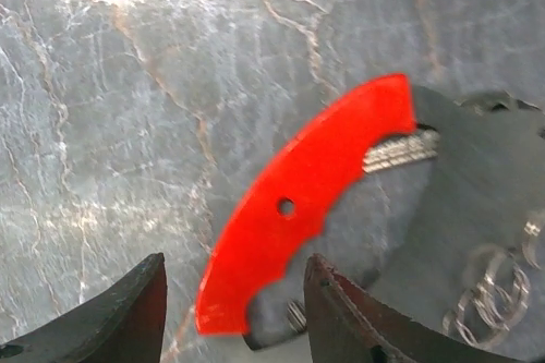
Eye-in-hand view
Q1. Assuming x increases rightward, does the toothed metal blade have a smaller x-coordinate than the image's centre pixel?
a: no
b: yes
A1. a: no

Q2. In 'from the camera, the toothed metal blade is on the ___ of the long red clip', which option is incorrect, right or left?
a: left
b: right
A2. a: left

